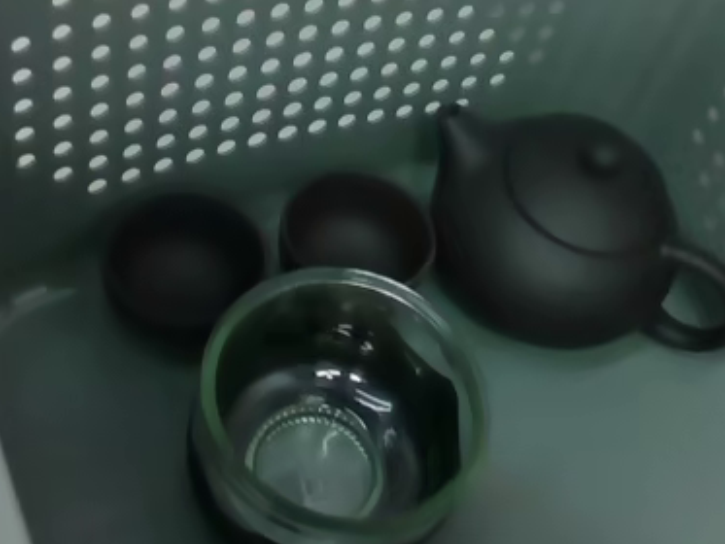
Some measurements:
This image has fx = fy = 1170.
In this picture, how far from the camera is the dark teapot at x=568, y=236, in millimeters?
The dark teapot at x=568, y=236 sits about 345 millimeters away.
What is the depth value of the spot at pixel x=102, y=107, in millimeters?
That's 316 millimeters.
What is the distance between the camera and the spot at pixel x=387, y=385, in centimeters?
Roughly 33.7 centimeters from the viewpoint.
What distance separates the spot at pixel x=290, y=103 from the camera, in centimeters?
The spot at pixel x=290, y=103 sits about 35.0 centimeters away.
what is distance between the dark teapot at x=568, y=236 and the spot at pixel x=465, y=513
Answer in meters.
About 0.086 meters.
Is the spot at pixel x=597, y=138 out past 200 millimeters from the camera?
Yes
